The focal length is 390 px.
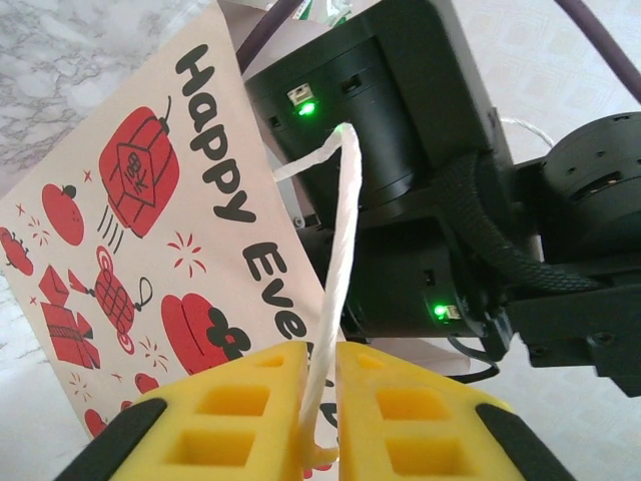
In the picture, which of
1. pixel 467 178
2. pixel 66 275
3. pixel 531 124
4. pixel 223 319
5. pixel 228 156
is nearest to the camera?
pixel 467 178

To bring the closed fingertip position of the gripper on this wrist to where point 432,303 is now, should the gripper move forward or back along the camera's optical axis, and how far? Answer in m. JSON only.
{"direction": "forward", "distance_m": 0.038}

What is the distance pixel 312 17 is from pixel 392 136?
286 millimetres

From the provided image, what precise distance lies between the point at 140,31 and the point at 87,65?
3.78 inches

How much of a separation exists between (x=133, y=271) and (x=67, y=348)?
126 millimetres

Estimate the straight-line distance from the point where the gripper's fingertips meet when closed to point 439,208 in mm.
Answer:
58

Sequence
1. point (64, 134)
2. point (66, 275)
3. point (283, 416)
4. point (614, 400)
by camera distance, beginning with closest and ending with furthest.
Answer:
point (283, 416) → point (66, 275) → point (64, 134) → point (614, 400)

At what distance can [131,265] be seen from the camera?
190mm

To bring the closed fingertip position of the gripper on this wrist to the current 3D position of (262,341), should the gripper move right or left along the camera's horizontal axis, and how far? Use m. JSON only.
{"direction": "left", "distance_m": 0.022}

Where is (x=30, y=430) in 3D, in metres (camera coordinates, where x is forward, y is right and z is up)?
(0.272, -0.202, -0.134)

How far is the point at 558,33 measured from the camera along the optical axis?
0.450m

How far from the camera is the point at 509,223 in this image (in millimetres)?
115

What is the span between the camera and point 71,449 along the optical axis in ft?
0.940

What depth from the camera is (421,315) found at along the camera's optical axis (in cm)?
13.8

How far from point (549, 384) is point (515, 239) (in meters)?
0.579

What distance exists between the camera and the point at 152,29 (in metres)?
0.462

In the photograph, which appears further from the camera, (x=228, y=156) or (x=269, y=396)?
(x=228, y=156)

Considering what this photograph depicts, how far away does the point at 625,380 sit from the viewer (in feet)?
0.385

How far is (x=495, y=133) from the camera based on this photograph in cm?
12.1

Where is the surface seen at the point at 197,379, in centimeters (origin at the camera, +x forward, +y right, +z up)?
(7.1, -2.2, -2.6)

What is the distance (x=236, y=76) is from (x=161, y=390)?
0.103m

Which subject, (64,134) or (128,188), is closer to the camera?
(128,188)

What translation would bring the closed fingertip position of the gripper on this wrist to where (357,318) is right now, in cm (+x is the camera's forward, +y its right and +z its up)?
(6.0, 1.4, -0.2)

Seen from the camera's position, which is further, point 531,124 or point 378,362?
point 531,124

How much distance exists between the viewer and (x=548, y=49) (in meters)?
0.459

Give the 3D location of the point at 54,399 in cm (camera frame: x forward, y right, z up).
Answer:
(28.7, -19.6, -11.9)

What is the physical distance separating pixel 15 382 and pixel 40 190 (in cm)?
14.5
